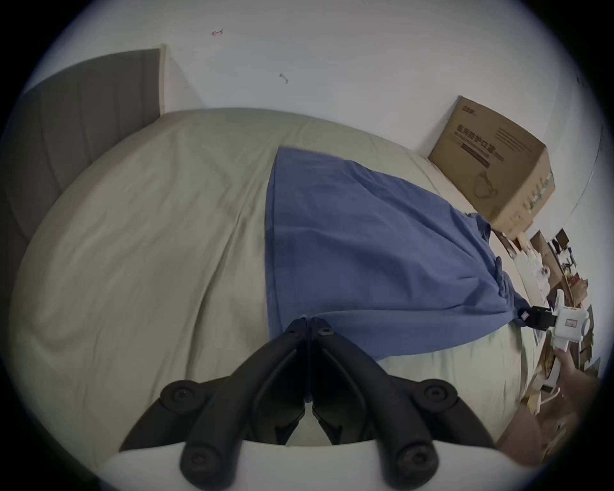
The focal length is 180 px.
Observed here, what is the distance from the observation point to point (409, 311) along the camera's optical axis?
170 mm

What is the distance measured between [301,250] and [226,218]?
9.6cm

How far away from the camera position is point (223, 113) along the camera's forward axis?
53.5 centimetres

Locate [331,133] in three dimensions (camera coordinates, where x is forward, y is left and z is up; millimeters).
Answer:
(542, -81, 385)

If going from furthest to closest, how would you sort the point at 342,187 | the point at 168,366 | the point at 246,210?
the point at 342,187 > the point at 246,210 > the point at 168,366

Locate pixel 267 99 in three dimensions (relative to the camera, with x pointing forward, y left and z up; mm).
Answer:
(620, 177, 652)

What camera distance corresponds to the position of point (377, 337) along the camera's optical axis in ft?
0.489

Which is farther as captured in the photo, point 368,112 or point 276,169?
point 368,112

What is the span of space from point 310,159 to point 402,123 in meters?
0.777

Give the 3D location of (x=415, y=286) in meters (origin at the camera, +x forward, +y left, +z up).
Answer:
(0.190, -0.130, -0.048)

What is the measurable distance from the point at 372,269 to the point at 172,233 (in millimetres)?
228

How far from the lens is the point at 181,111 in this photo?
55.4cm

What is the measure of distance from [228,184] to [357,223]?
0.191 metres

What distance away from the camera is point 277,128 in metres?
0.466

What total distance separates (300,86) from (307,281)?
2.745 feet

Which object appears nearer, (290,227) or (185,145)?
(290,227)

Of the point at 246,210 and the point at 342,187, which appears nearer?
the point at 246,210

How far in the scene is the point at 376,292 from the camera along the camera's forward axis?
17.8 cm

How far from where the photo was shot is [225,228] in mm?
189

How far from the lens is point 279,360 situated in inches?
2.61

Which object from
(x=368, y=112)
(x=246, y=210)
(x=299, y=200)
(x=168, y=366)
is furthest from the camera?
(x=368, y=112)

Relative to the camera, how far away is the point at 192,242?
16.7 cm

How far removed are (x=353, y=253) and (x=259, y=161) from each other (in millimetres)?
236
